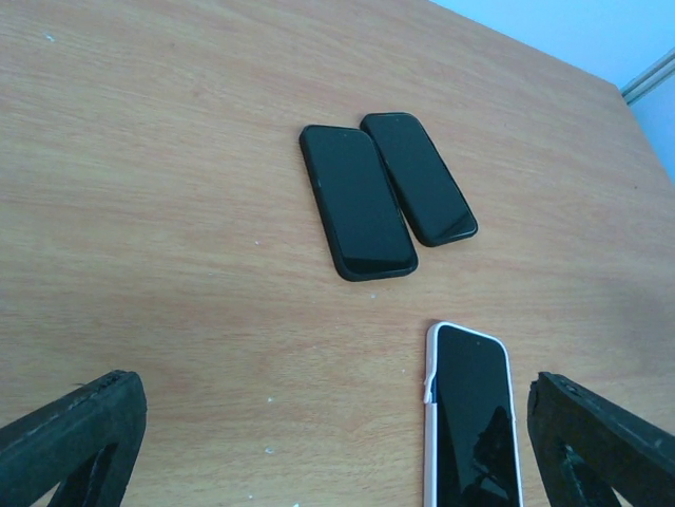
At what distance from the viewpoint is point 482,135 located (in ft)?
1.667

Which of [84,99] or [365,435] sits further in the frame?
[84,99]

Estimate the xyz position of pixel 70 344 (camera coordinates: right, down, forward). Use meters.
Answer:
(-0.146, 0.052, 0.226)

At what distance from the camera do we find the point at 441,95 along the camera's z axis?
51.1 cm

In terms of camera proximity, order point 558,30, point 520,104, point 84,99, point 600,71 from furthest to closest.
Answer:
1. point 600,71
2. point 558,30
3. point 520,104
4. point 84,99

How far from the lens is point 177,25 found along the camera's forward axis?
1.225 ft

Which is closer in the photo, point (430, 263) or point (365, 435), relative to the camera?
point (365, 435)

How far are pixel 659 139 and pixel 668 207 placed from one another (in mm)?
212

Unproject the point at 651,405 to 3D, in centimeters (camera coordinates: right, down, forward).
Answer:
(31.7, 15.4, 40.9)

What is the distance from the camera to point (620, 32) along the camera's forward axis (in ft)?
2.379

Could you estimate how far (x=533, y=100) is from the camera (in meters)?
0.617

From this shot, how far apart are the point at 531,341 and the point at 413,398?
0.148m

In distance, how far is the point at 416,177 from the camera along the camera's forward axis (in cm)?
39.8

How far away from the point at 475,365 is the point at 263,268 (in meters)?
0.182

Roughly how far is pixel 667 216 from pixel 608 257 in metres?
0.226

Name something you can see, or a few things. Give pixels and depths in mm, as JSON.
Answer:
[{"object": "white case", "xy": [428, 444], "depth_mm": 283}]

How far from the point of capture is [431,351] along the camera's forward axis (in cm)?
31.7

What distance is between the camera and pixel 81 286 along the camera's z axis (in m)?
0.241
